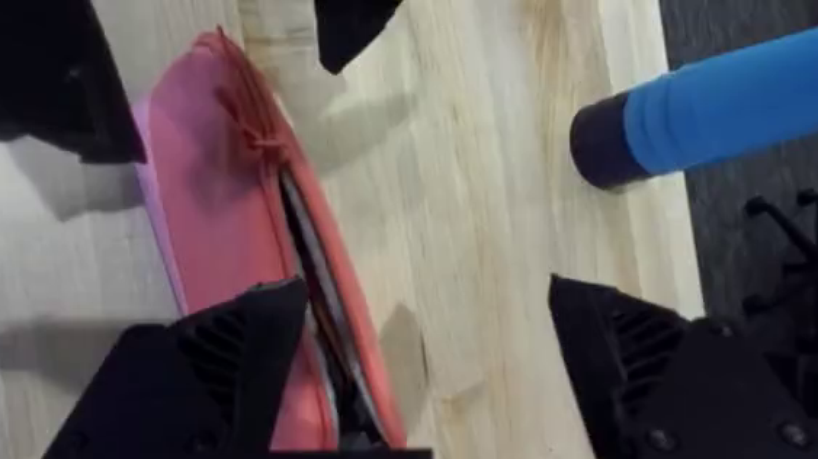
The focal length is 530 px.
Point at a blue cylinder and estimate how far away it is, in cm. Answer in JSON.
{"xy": [730, 95], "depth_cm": 33.5}
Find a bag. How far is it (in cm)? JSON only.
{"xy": [209, 218], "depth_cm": 24.5}
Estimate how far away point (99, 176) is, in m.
0.278
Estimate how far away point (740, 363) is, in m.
0.128
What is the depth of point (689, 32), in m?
2.002
